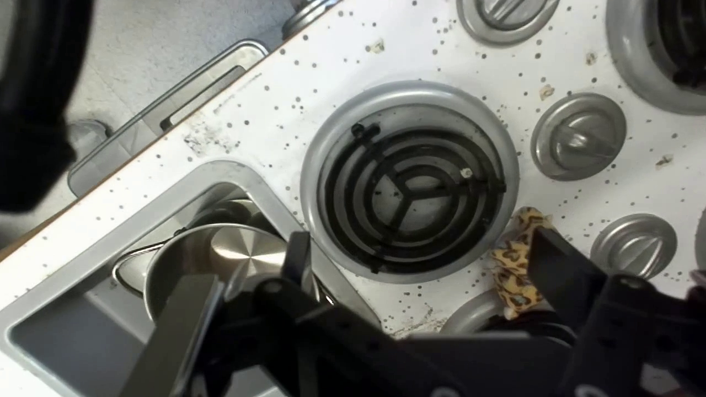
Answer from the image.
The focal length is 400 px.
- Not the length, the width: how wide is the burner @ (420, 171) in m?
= 0.111
